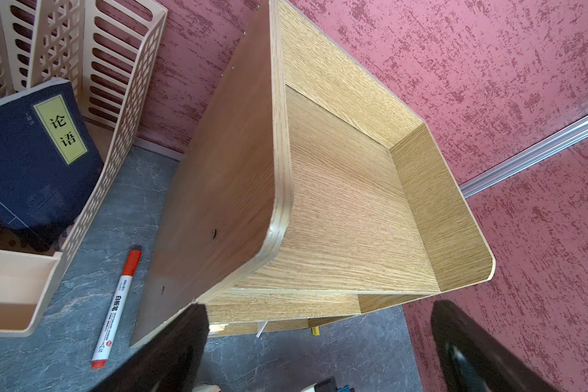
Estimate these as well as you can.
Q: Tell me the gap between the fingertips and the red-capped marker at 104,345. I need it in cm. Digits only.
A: 39.4
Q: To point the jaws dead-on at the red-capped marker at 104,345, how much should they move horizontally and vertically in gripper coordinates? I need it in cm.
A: 28.8 left; 23.8 down
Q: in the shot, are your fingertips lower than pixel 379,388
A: No
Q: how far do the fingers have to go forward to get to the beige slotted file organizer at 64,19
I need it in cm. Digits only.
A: 26.0
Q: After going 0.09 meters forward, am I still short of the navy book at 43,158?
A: Yes
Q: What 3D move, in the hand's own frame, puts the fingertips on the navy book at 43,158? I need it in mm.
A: 346 left; 23 down; 212 forward
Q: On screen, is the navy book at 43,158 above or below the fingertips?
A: Above
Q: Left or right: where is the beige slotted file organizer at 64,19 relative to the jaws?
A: left
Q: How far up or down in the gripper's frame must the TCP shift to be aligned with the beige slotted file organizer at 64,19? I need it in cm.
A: 12.0 up
